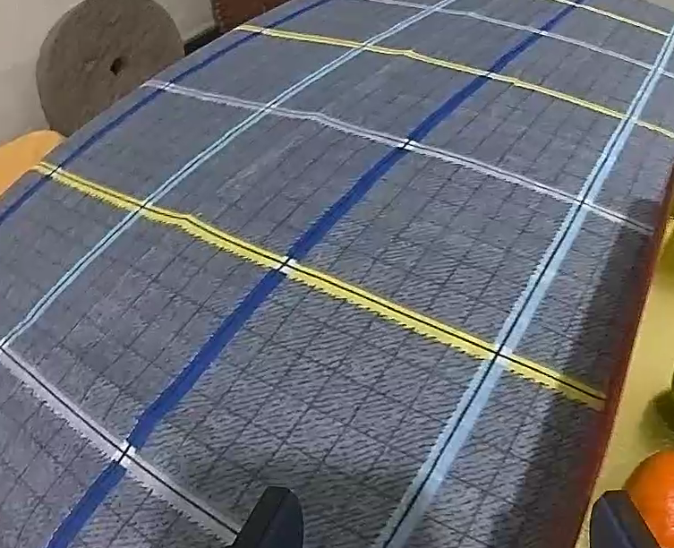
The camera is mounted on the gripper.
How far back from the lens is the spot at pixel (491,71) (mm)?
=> Roughly 366 mm from the viewpoint.
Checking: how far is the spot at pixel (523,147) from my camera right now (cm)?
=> About 29.8 cm from the camera.
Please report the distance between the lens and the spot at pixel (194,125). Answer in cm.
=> The spot at pixel (194,125) sits about 34.8 cm away.
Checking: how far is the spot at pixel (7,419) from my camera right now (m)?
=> It's 0.210 m away.
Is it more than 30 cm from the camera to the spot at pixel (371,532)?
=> No.
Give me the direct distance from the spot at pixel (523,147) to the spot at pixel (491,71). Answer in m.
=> Close to 0.100 m.
